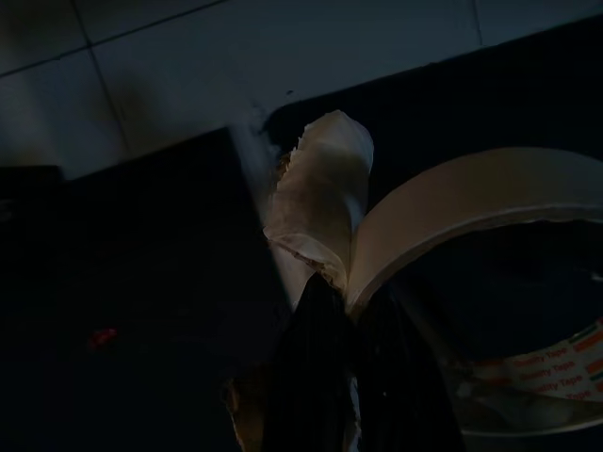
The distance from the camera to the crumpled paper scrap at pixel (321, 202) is 10.2 cm.
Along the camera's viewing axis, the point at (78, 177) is 62.0 cm out.
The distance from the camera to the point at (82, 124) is 60.4 cm.
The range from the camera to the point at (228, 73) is 59.1 cm.
